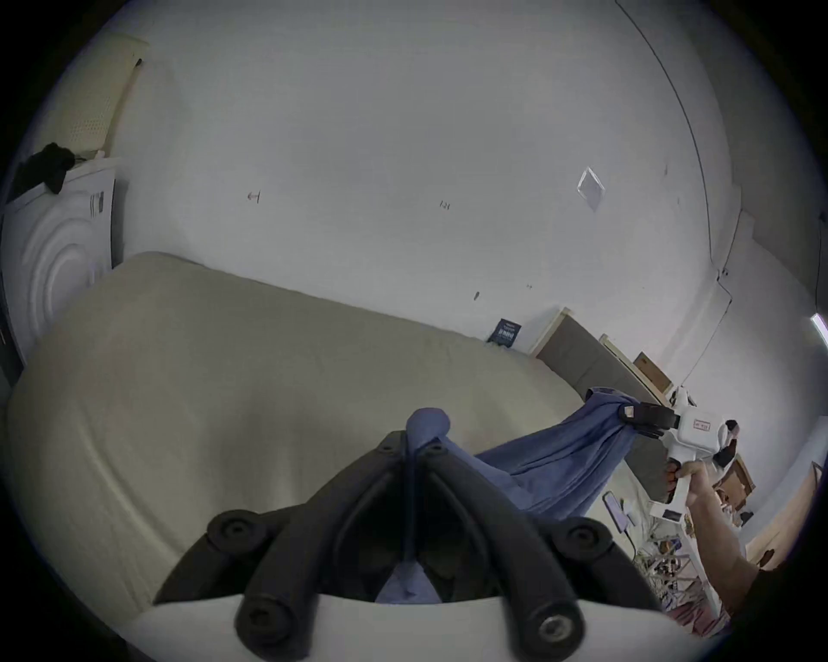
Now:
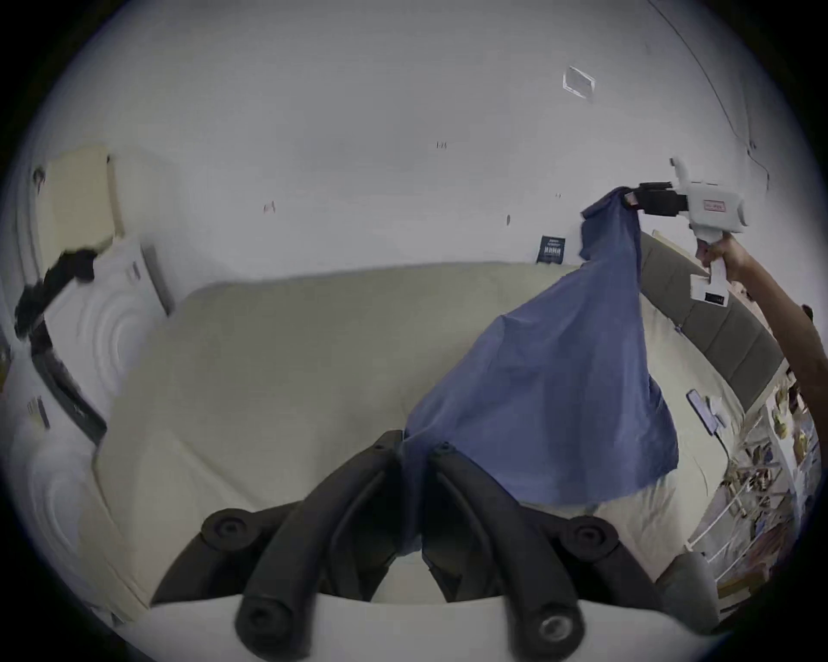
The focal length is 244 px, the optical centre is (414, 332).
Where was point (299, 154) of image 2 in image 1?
[308, 155]
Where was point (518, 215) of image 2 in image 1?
[486, 295]
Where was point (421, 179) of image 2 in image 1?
[412, 230]
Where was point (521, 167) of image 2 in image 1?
[507, 250]
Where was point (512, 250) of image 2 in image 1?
[470, 325]
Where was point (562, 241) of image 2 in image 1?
[517, 327]
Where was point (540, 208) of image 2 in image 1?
[509, 293]
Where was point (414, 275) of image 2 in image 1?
[371, 323]
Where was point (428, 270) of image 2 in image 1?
[385, 322]
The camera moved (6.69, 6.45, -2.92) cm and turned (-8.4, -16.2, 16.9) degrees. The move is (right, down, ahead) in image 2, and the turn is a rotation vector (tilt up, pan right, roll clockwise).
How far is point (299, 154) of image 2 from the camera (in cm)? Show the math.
In image 1: (308, 155)
Lens distortion: too large to triangulate
Depth by eye ≈ 63.9 cm
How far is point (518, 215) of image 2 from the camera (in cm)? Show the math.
In image 1: (486, 295)
Lens distortion: too large to triangulate
Depth by eye ≈ 95.1 cm
